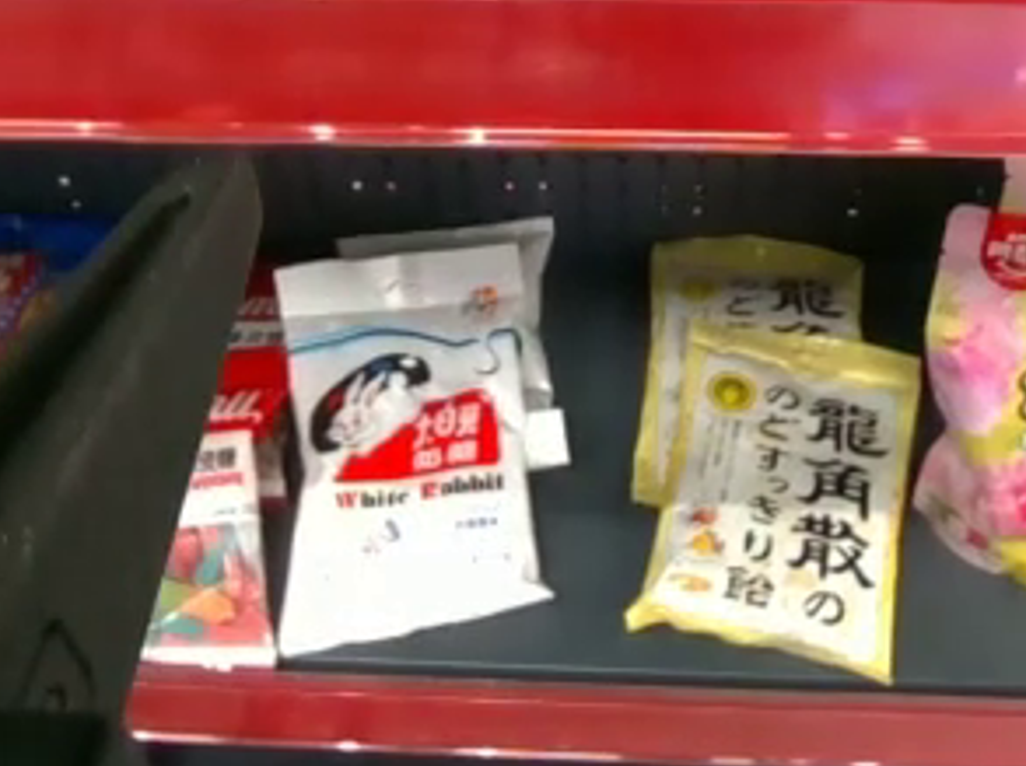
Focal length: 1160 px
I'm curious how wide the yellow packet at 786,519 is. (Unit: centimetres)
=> 12.1
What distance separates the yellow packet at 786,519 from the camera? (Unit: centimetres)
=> 60.9
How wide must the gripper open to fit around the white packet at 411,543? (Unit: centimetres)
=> 11.7
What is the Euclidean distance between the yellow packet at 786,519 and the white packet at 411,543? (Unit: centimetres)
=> 19.5
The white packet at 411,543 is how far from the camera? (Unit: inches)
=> 23.7
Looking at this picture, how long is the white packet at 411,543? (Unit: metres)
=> 0.210
